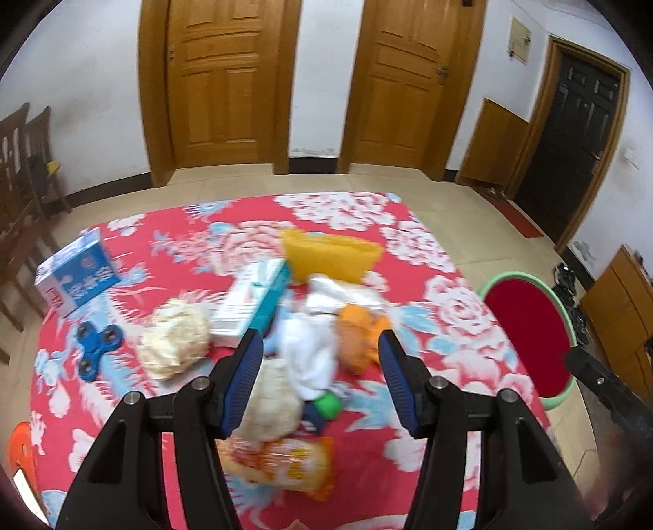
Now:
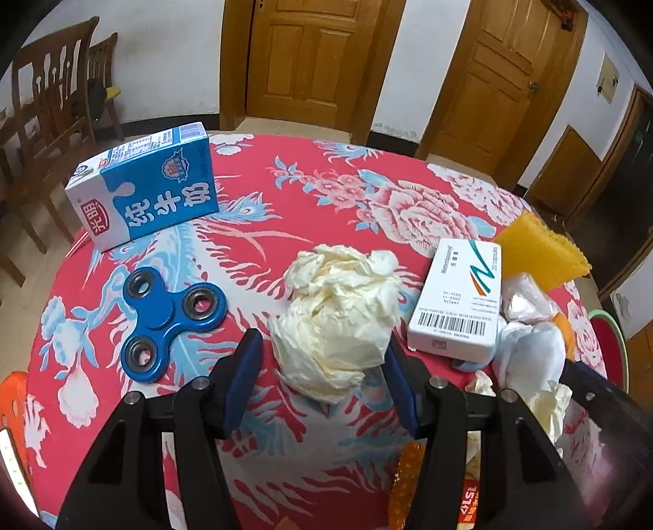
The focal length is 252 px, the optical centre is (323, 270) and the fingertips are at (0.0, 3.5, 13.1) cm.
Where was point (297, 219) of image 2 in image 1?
[162, 275]
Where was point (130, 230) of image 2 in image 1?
[76, 302]
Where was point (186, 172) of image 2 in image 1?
[95, 263]
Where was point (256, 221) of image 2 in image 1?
[139, 282]
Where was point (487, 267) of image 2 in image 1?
[263, 280]
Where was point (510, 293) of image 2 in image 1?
[309, 292]
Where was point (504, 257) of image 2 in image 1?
[292, 267]
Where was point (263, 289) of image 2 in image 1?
[141, 323]
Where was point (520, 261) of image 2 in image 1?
[305, 266]
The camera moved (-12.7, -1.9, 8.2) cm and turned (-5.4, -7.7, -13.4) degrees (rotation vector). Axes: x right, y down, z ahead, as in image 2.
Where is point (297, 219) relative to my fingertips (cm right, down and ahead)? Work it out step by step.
Same point in image 1: (162, 275)
Lens distortion: too large to triangulate
Depth ≈ 18.6 cm
Right of the camera = (x - centre x) · depth / focal length = (297 - 323) · 18.6 / 252 = -1.9 cm
Down from the camera = (y - centre y) · depth / focal length = (219 - 270) · 18.6 / 252 = -3.8 cm
Offset = (right, down, depth) - fingertips = (-1.9, -3.8, 18.6) - (0.0, 3.5, 13.1) = (-1.9, -7.3, 5.5) cm
Between the fingers? no
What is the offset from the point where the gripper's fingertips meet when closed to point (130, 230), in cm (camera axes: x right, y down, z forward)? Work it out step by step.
Same point in image 1: (76, 302)
Lens distortion: too large to triangulate
Depth ≈ 14.2 cm
Right of the camera ≈ -14.1 cm
Down from the camera ≈ -2.9 cm
Offset = (right, down, depth) - fingertips = (-14.1, -2.9, 14.2) - (0.0, 3.5, 13.1) = (-14.1, -6.4, 1.1) cm
Between the fingers? no
